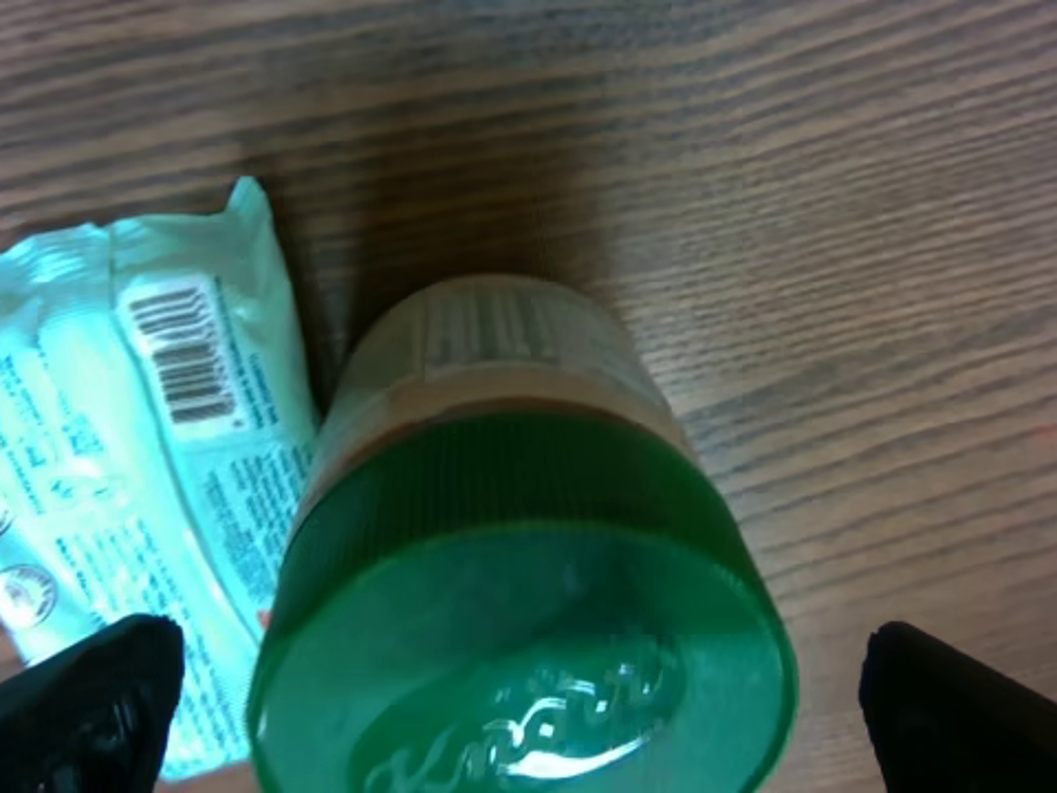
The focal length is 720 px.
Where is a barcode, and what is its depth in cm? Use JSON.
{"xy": [175, 322], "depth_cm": 12.5}
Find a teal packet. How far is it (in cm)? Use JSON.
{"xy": [78, 382], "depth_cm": 12.5}
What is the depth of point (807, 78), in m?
0.13
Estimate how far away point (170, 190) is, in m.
0.13
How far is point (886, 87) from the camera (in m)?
0.14
